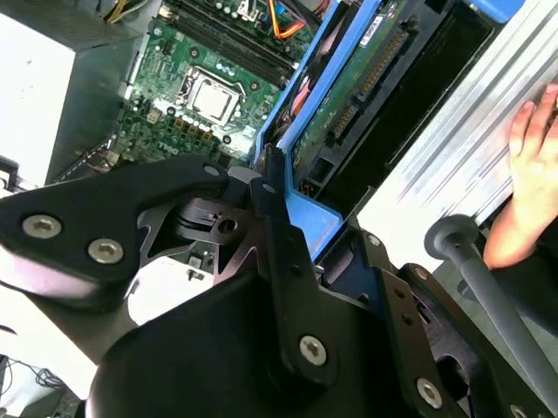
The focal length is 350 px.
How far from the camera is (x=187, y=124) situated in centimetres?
42.2

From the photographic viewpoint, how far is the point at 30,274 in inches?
2.38

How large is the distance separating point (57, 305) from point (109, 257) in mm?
12

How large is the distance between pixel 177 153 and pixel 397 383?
0.418m

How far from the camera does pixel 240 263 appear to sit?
9.7 centimetres

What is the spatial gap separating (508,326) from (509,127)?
25.5cm

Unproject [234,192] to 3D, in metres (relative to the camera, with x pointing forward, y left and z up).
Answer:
(0.112, 0.014, 0.005)

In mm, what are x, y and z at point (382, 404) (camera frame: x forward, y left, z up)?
(68, -21, -40)

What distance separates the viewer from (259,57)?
37.7cm

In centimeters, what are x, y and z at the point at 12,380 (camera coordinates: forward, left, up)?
(182.6, 141.7, -93.0)

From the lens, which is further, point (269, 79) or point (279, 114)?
point (269, 79)

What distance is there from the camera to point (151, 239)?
3.72 inches

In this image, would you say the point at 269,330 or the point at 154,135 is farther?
the point at 154,135

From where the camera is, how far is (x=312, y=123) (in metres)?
0.146

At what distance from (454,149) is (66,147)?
1.500 feet

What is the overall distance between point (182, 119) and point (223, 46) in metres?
0.099

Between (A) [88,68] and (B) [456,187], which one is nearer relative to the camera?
(A) [88,68]

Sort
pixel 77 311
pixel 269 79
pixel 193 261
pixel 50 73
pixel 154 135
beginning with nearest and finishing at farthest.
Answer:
1. pixel 77 311
2. pixel 50 73
3. pixel 193 261
4. pixel 269 79
5. pixel 154 135

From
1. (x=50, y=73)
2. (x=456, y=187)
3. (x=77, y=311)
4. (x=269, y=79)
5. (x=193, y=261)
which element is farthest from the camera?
(x=456, y=187)

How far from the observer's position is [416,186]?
19.22 inches

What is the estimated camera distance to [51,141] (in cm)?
28.8

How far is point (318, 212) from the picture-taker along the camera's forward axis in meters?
0.130

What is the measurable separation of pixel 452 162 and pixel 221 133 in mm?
314
